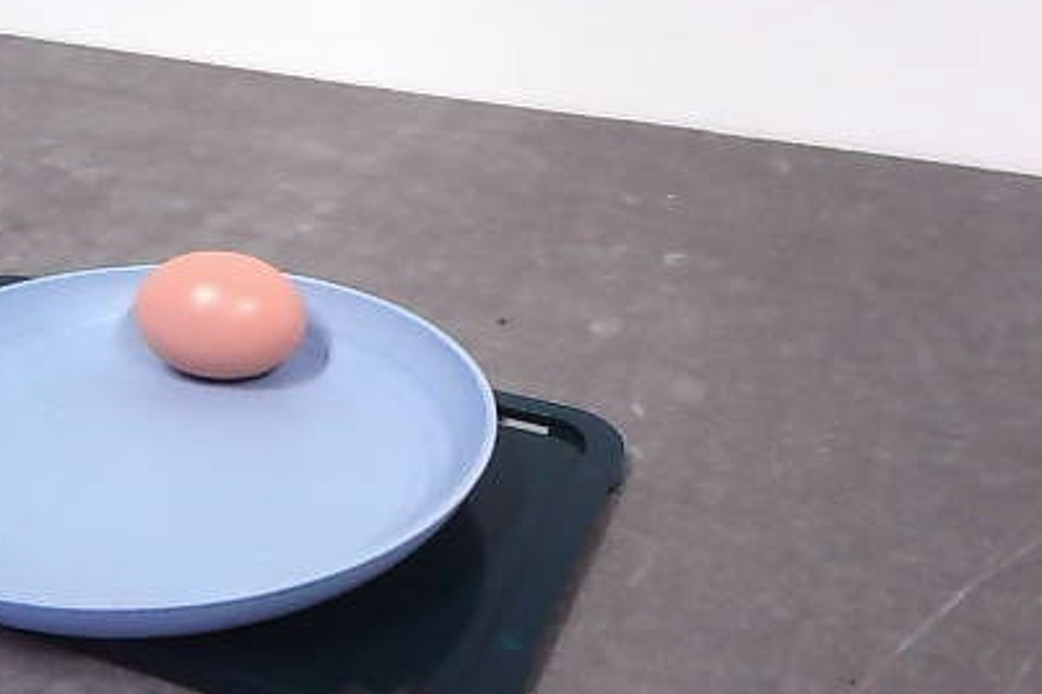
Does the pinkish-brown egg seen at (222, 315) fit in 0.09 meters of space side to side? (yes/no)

yes

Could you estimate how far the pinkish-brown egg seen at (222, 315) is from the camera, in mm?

384 millimeters

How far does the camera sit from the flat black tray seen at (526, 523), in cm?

35.2 centimeters

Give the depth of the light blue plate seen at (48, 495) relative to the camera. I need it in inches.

13.7 inches

